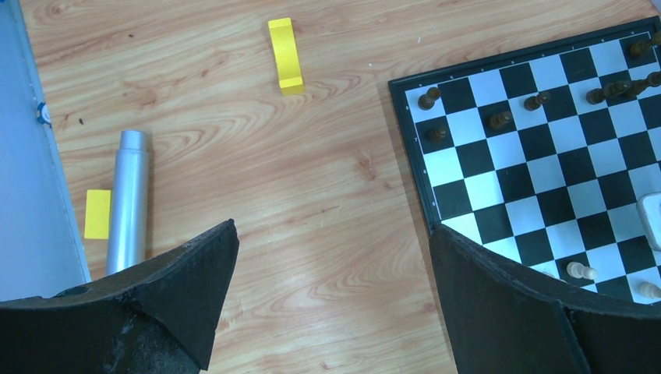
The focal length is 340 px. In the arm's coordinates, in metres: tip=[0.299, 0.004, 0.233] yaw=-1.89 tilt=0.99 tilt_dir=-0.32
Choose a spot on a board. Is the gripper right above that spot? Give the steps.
Board: at (535, 185)
Where the gripper would land: (334, 225)
Offset right in the image ≈ 0.216 m
Offset up in the image ≈ 0.045 m
Image right, in the arm's axes = (cos(yaw), sin(yaw)) = (cos(-1.89), sin(-1.89)) = (-0.314, -0.949)
Image up, in the arm's axes = (-sin(yaw), cos(yaw)) = (0.949, -0.314)
Move = offset right * image right + offset up * image up = 0.216 * (-0.314, -0.949) + 0.045 * (0.949, -0.314) = (-0.025, -0.219) m
Target = tip + move = (0.299, 0.004) + (-0.025, -0.219) = (0.274, -0.215) m
Distance to move = sqrt((-0.025)^2 + (-0.219)^2) = 0.220 m
Lined up (within 0.02 m)? 0.220 >= 0.02, so no
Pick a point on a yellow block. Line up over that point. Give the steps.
Yellow block: at (281, 29)
Where the gripper would land: (334, 225)
Offset right in the image ≈ -0.060 m
Offset up in the image ≈ 0.210 m
Image right, in the arm's axes = (cos(yaw), sin(yaw)) = (cos(-1.89), sin(-1.89)) = (-0.314, -0.949)
Image up, in the arm's axes = (-sin(yaw), cos(yaw)) = (0.949, -0.314)
Move = offset right * image right + offset up * image up = -0.060 * (-0.314, -0.949) + 0.210 * (0.949, -0.314) = (0.218, -0.009) m
Target = tip + move = (0.299, 0.004) + (0.218, -0.009) = (0.517, -0.005) m
Distance to move = sqrt(0.218^2 + (-0.009)^2) = 0.218 m
Lined up before moving (within 0.02 m)? 0.218 >= 0.02, so no
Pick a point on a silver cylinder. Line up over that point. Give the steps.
Silver cylinder: at (127, 239)
Where the gripper would land: (334, 225)
Offset right in the image ≈ -0.206 m
Offset up in the image ≈ -0.015 m
Image right, in the arm's axes = (cos(yaw), sin(yaw)) = (cos(-1.89), sin(-1.89)) = (-0.314, -0.949)
Image up, in the arm's axes = (-sin(yaw), cos(yaw)) = (0.949, -0.314)
Move = offset right * image right + offset up * image up = -0.206 * (-0.314, -0.949) + (-0.015) * (0.949, -0.314) = (0.050, 0.200) m
Target = tip + move = (0.299, 0.004) + (0.050, 0.200) = (0.349, 0.204) m
Distance to move = sqrt(0.050^2 + 0.200^2) = 0.206 m
Lined up before moving (within 0.02 m)? 0.206 >= 0.02, so no
